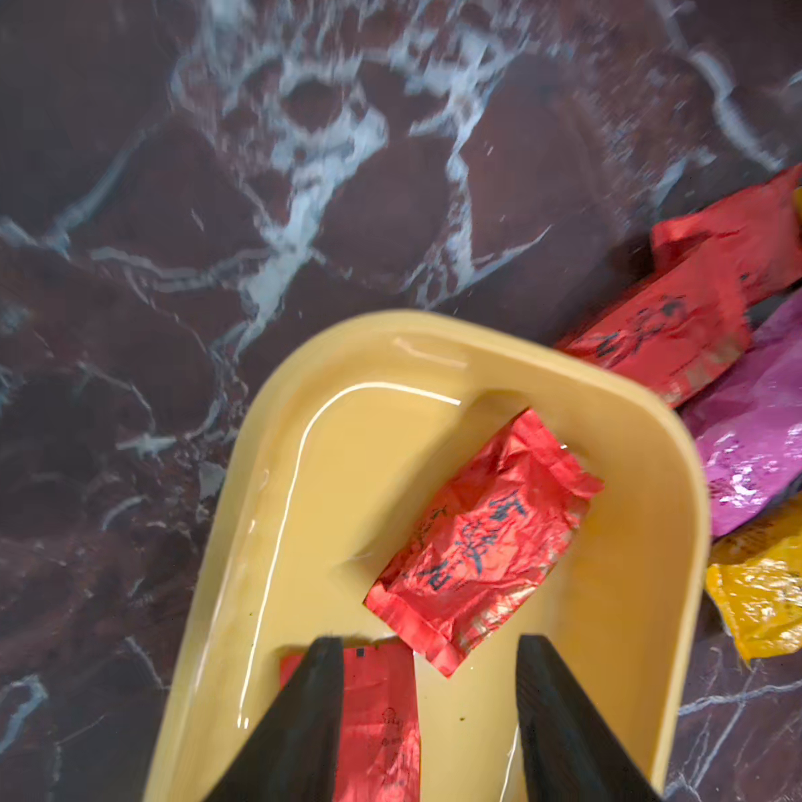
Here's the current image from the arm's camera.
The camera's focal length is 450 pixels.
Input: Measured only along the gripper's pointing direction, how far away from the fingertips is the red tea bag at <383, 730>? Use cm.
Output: Around 3.9 cm
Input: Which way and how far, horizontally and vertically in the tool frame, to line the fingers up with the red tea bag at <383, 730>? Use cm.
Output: Left: 1.7 cm, down: 9.7 cm
